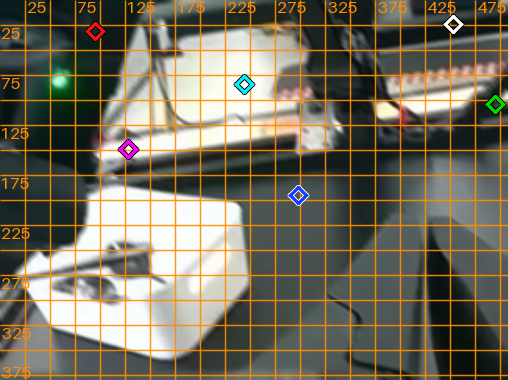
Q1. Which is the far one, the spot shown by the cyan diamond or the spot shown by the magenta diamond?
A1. The spot shown by the cyan diamond.

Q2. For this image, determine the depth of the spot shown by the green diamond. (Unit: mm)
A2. ~769 millimetres.

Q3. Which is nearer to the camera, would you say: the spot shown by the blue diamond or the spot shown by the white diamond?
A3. The spot shown by the blue diamond.

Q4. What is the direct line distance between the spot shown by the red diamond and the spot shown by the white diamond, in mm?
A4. ~895 millimetres.

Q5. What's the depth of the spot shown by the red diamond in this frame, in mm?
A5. ~335 millimetres.

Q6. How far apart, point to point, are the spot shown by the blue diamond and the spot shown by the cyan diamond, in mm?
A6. ~2678 millimetres.

